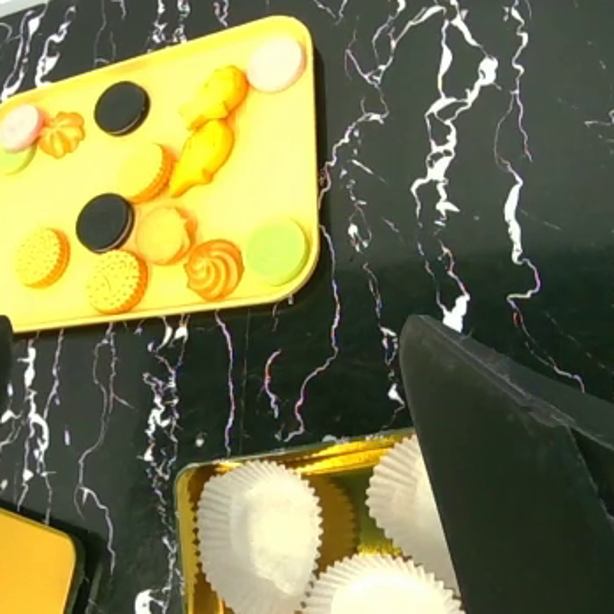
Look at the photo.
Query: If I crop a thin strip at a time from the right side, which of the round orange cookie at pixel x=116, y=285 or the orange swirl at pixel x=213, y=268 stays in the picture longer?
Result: the round orange cookie
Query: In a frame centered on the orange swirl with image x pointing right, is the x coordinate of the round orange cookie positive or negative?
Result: negative
